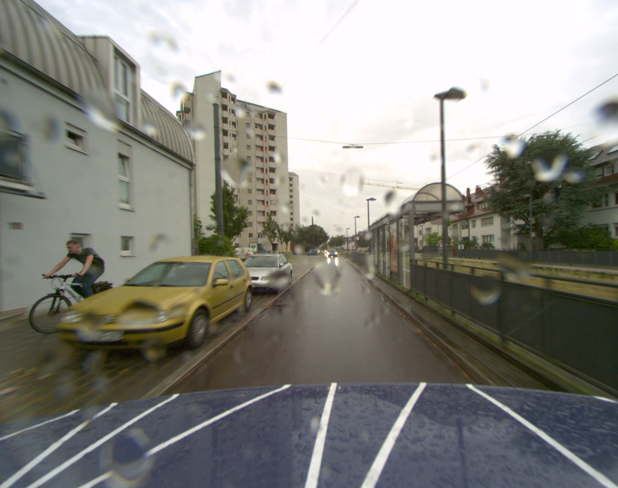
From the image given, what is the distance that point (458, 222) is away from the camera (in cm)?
4877

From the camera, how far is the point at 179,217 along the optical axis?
12601 mm

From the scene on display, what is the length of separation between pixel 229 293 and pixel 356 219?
73.1 feet

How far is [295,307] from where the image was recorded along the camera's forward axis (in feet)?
25.8

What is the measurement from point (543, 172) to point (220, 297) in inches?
1157

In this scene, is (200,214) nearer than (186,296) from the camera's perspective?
No

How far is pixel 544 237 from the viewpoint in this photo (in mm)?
24131

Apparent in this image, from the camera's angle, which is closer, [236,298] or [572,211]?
[236,298]

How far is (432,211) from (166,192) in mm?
10536

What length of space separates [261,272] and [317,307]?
280 cm

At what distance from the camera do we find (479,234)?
41.5 meters

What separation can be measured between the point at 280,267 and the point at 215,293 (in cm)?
525

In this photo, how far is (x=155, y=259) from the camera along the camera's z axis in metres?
10.9

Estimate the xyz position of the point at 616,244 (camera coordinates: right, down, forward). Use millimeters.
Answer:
(25308, 56, 19257)

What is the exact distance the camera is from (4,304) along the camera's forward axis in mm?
6243

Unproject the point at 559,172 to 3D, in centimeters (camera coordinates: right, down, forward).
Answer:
(2133, -607, 2056)

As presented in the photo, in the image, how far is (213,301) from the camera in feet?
16.5

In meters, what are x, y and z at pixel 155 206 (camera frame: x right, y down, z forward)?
(-5.97, -1.43, 11.09)

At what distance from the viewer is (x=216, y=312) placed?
16.7ft

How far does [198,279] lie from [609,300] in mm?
11110

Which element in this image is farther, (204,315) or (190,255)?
(190,255)

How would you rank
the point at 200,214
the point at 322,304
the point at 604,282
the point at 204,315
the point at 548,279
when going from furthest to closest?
the point at 200,214 > the point at 548,279 > the point at 604,282 > the point at 322,304 > the point at 204,315

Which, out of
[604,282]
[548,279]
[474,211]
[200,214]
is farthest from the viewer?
[200,214]
